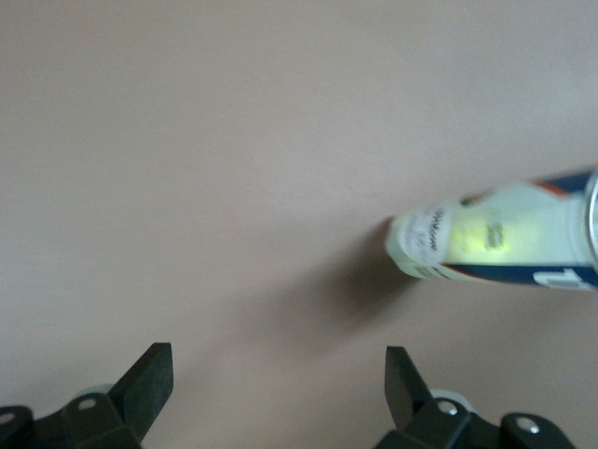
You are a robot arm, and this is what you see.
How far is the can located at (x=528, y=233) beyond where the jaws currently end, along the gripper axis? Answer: Close to 2.4 inches.
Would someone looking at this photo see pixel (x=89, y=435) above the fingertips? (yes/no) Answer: No.
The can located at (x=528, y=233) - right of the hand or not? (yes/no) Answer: Yes.
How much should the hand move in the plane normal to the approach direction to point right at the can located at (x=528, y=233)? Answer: It's 5.8 inches to the right and 2.1 inches up.
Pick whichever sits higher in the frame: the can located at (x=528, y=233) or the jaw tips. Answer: The can located at (x=528, y=233) is higher in the frame.
